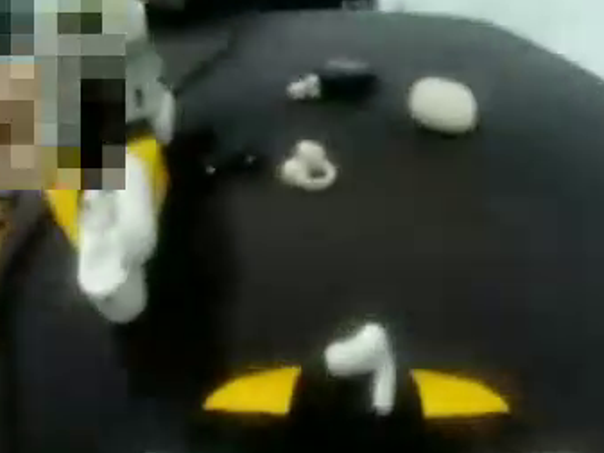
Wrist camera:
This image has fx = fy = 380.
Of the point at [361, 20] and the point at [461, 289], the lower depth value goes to the point at [461, 289].
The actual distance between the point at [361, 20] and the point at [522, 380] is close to 62.9 centimeters.
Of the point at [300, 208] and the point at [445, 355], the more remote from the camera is the point at [300, 208].
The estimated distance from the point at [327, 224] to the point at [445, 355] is 8.8 centimeters.
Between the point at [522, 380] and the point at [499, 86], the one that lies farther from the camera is the point at [499, 86].
